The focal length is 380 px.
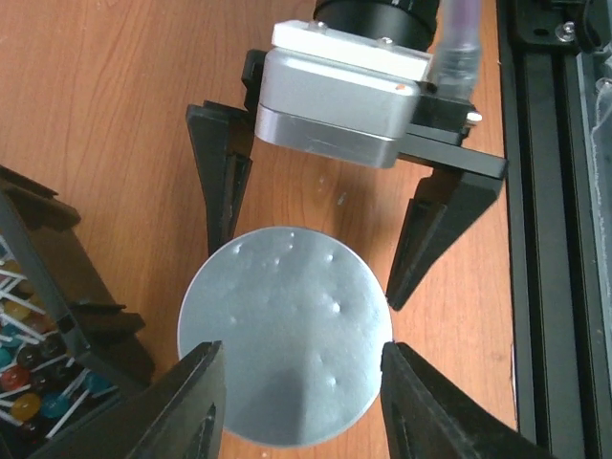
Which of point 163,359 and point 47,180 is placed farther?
point 47,180

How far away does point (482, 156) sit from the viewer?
0.515 feet

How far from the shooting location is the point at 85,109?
28.6cm

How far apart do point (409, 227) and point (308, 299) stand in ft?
0.286

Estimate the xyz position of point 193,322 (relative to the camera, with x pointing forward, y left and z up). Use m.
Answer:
(0.148, 0.043, -0.036)

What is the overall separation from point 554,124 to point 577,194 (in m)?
0.055

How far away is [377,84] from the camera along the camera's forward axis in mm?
95

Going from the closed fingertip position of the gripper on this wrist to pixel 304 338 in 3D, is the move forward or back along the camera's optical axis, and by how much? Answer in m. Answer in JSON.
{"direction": "forward", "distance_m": 0.050}

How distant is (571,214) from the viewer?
26.0cm

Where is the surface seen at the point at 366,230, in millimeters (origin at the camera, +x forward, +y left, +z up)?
(259, -44, 0)

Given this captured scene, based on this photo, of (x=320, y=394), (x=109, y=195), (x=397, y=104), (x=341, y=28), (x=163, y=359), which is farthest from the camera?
(x=109, y=195)

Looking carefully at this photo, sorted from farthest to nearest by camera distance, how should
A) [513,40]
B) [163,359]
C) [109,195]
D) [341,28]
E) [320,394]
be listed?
[513,40]
[109,195]
[163,359]
[341,28]
[320,394]

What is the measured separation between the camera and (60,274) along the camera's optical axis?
0.190m

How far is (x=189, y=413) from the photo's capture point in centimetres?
7.2

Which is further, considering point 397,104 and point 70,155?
point 70,155

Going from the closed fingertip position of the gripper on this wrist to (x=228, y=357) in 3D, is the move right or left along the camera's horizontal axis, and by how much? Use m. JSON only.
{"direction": "left", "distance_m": 0.029}

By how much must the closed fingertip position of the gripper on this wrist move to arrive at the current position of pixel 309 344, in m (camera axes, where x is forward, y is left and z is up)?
(0.049, -0.002, -0.009)

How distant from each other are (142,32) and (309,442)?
31.9 centimetres

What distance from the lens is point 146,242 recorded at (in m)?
0.260

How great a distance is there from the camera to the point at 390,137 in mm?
100

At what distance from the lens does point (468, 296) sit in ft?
0.811

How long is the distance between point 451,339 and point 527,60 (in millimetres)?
222

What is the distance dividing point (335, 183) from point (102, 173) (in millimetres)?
170

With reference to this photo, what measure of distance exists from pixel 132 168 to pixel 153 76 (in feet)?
0.255

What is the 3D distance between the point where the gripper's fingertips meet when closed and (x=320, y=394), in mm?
53

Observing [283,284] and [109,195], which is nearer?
[283,284]

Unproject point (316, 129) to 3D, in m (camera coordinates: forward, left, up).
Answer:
(0.102, -0.004, 0.028)
